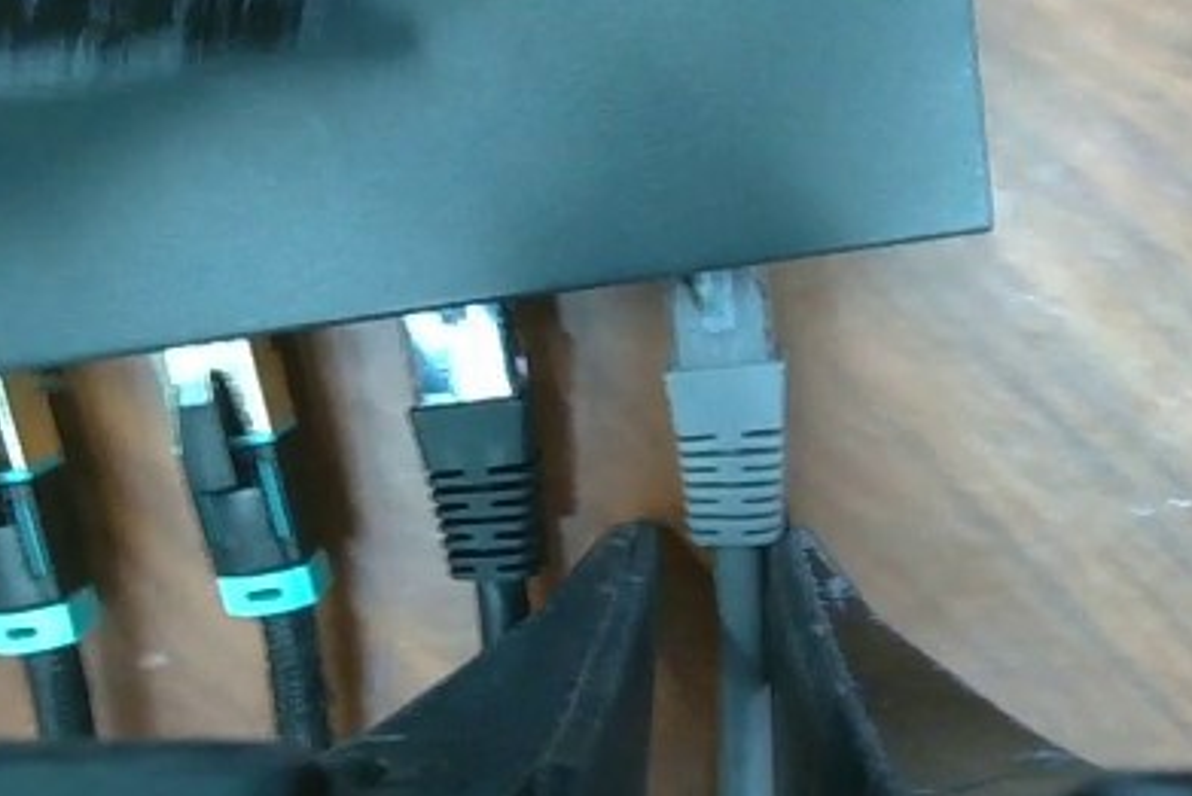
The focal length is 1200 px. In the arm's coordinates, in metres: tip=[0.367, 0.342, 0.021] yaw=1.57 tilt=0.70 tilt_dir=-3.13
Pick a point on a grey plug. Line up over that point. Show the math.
Grey plug: pixel (730, 416)
Where the gripper would land: (705, 544)
Offset right in the picture ≈ 0.003 m
Offset up in the picture ≈ 0.019 m
Picture right, in the arm's axes = (cos(yaw), sin(yaw)) = (cos(1.57), sin(1.57)) = (0.001, 1.000)
Picture up, in the arm's axes = (-sin(yaw), cos(yaw)) = (-1.000, 0.001)
Move = offset right · picture right + offset up · picture up = 0.003 · (0.001, 1.000) + 0.019 · (-1.000, 0.001) = (-0.019, 0.003) m
Target = tip + move = (0.367, 0.342) + (-0.019, 0.003) = (0.348, 0.345) m
Length of the move = √((-0.019)² + 0.003²) = 0.019 m
Lined up before the move (within 0.02 m)? 0.019 < 0.02, so yes
